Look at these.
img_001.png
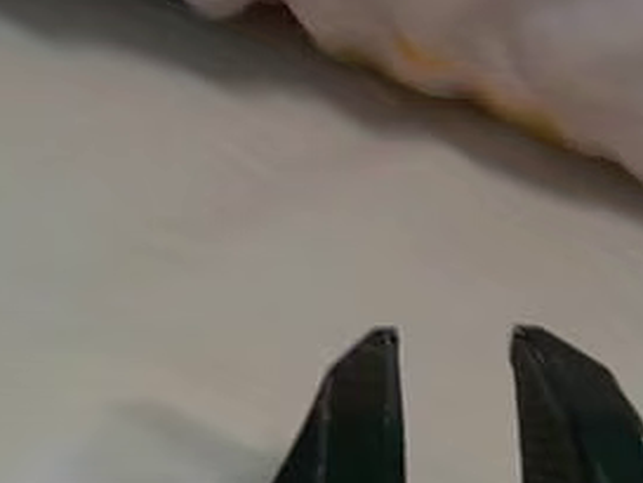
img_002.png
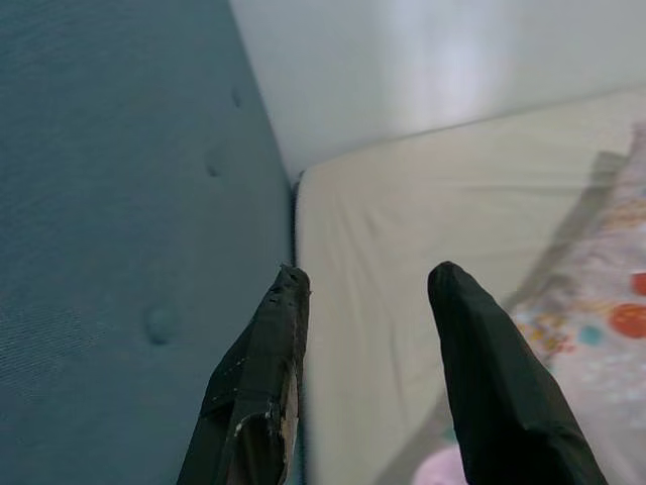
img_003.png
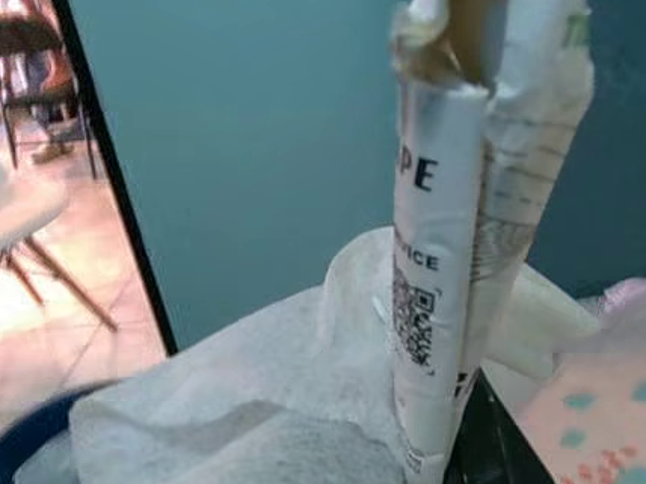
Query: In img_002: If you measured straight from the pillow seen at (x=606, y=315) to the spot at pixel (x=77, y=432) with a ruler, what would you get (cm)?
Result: 37.8 centimetres
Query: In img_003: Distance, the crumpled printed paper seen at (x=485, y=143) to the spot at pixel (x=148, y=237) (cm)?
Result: roughly 86.7 centimetres
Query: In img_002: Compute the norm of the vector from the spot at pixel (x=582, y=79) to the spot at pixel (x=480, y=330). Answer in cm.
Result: I'd say 101.6 centimetres.
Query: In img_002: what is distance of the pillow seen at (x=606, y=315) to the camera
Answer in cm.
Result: I'd say 34.2 centimetres.
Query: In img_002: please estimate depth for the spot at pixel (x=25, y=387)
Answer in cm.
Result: 15.4 centimetres, roughly.
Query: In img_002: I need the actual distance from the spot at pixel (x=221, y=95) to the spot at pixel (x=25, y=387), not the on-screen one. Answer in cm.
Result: They're about 43.7 centimetres apart.
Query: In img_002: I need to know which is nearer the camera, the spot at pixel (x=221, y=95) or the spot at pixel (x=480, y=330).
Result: Should be the spot at pixel (x=480, y=330).
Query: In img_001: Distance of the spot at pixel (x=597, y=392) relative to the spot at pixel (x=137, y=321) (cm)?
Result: Roughly 12.1 centimetres in a straight line.
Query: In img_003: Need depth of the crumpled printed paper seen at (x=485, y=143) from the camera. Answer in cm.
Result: Somewhere near 5.5 centimetres.
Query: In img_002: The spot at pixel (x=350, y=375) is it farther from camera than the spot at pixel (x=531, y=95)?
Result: No
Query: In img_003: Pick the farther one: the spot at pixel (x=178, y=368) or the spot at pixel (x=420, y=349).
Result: the spot at pixel (x=178, y=368)
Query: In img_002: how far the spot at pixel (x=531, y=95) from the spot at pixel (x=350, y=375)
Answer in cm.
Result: It comes to 73.2 centimetres.
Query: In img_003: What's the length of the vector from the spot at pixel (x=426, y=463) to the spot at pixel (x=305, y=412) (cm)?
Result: I'd say 1.8 centimetres.
